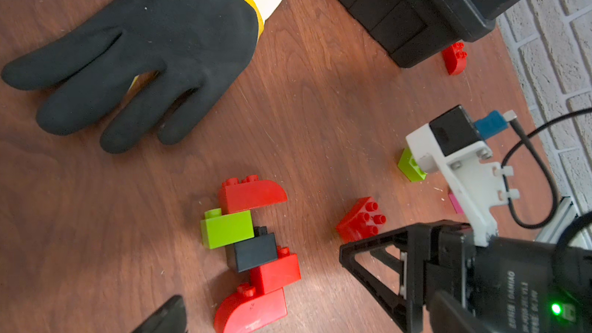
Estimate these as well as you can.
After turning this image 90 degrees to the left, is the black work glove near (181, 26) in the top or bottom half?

Bottom.

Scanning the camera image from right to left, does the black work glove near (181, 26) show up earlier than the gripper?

No.

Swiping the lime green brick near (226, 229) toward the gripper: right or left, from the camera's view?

Right.

